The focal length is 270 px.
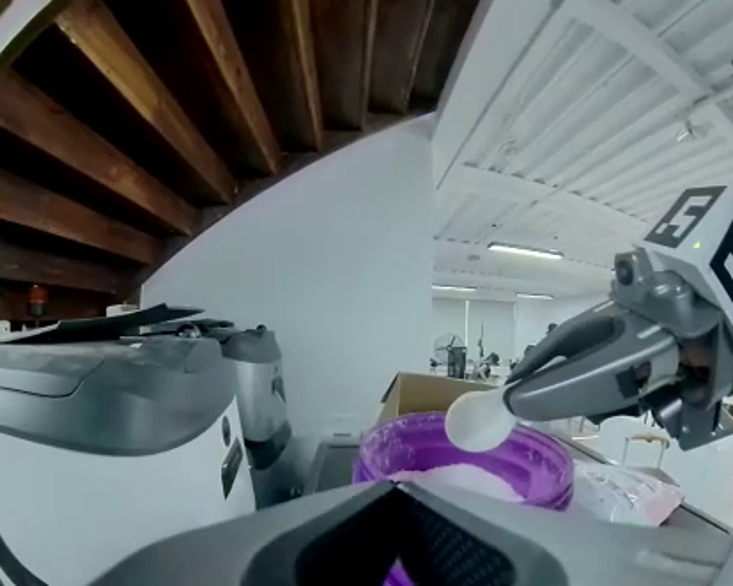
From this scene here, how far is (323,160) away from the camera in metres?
1.476

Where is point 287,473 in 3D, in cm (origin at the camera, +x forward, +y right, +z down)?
(111.8, -41.5, 88.1)

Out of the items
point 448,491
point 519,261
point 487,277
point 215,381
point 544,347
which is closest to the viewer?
point 448,491

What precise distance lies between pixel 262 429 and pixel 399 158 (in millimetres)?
1560

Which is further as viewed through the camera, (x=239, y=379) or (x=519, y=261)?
(x=519, y=261)

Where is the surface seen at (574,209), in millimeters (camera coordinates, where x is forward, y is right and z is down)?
(2275, 2056, -937)

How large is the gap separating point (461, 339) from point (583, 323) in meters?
4.741

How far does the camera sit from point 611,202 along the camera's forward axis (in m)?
2.167

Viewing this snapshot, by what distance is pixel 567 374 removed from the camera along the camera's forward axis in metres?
0.121

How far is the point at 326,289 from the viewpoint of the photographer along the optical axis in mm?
1430

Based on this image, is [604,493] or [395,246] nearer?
[604,493]

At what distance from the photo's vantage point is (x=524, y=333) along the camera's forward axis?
14.525 feet

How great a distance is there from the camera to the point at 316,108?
1177mm

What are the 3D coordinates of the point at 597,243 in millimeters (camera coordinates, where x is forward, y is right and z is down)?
(3006, 3151, -839)

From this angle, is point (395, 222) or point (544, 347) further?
point (395, 222)

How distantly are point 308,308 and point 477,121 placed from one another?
1.444 metres

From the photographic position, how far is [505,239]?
3464mm

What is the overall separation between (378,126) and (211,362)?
5.086 feet

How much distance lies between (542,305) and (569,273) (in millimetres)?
856

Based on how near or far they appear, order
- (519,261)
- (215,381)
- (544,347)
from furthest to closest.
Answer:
(519,261), (215,381), (544,347)

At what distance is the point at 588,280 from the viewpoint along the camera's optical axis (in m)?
3.987

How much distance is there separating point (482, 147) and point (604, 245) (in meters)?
2.665

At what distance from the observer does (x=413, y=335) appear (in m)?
1.470
